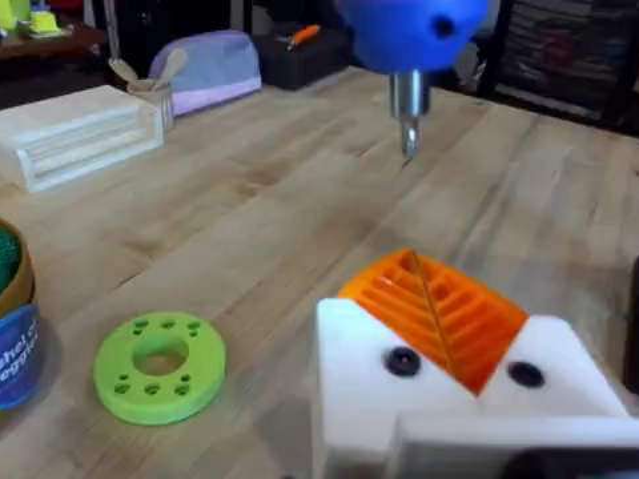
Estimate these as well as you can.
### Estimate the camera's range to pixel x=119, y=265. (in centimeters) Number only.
43.2

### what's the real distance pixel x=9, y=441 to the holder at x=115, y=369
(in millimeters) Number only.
72

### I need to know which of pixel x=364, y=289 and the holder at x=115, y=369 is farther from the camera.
holder at x=115, y=369

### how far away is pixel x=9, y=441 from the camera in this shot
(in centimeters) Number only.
28.7

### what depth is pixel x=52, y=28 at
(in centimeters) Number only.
137.9

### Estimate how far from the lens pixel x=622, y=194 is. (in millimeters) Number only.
653

